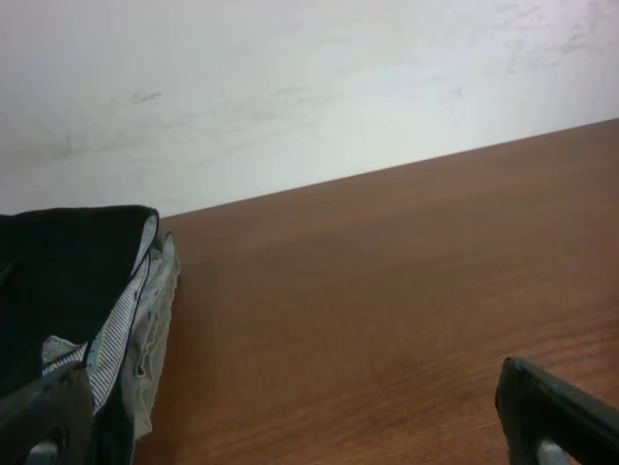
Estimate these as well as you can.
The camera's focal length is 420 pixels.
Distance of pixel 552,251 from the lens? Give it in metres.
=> about 0.431 m
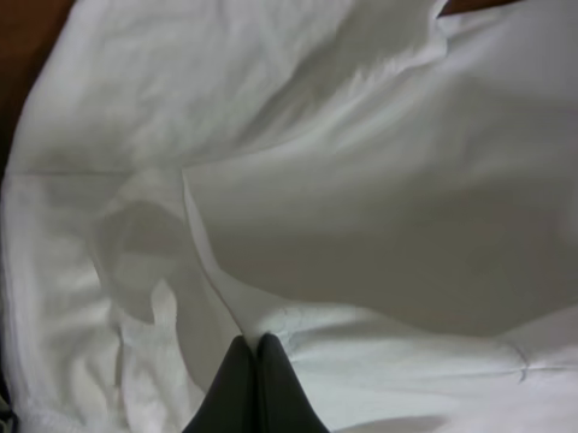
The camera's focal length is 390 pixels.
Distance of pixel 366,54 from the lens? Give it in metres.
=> about 0.222 m
